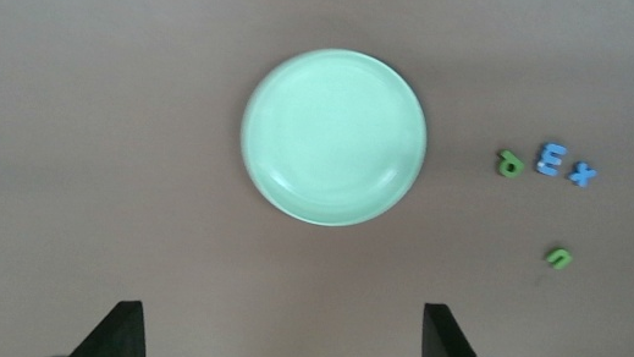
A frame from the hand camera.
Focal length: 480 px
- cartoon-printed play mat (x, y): can't see any cartoon-printed play mat
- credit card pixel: credit card not found
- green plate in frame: yes
